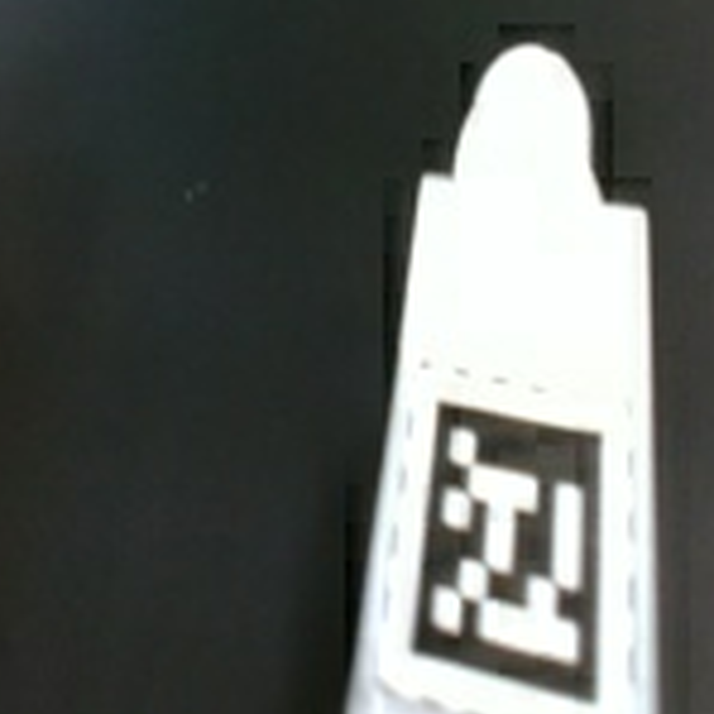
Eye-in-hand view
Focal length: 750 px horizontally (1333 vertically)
Please determine how far apart the point at column 246, row 174 and the point at column 682, row 702 are. In mm, please. Format: JSON
Answer:
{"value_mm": 97}
Tell me how far it is between the point at column 495, row 21 and the point at column 639, row 663. In mm, please. Format: JSON
Answer:
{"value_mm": 108}
How much further away from here is the point at column 495, row 21 than the point at column 280, row 625? In mm, please. Format: JSON
Answer:
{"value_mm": 52}
